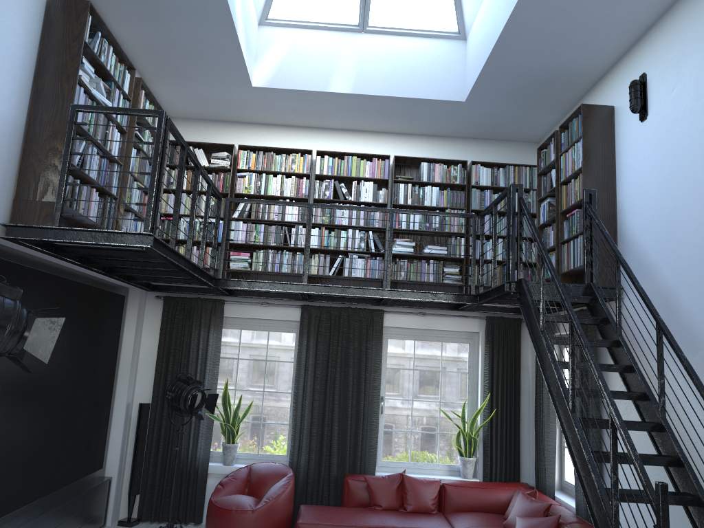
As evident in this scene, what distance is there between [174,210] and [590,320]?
10.6ft

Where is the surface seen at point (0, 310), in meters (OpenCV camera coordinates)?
(-1.46, 0.29, 2.54)

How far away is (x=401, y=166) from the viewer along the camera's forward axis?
24.0 ft

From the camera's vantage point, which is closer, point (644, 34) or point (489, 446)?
point (644, 34)

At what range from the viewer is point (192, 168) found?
23.0ft

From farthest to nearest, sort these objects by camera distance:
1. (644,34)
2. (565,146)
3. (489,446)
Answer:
(489,446) > (565,146) > (644,34)

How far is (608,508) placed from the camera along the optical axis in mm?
3211

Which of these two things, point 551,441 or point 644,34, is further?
point 551,441

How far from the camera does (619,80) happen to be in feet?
17.5

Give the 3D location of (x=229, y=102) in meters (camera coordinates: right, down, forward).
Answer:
(-1.36, -1.52, 6.78)

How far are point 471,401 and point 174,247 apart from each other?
4.04m

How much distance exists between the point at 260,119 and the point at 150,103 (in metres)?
1.63

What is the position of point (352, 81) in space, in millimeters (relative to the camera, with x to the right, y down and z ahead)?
(4, -1655, 6379)

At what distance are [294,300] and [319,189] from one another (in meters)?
1.30

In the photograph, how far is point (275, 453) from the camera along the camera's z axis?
22.3ft

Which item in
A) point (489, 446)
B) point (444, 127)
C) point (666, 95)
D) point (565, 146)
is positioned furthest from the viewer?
point (444, 127)

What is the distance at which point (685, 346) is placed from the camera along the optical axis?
4.07m

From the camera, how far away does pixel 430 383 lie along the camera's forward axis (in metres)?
6.98

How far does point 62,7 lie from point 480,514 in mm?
5676

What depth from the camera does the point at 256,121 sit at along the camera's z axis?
728 centimetres

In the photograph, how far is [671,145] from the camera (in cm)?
441

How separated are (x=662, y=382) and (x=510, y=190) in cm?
199

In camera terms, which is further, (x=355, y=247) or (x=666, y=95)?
(x=355, y=247)
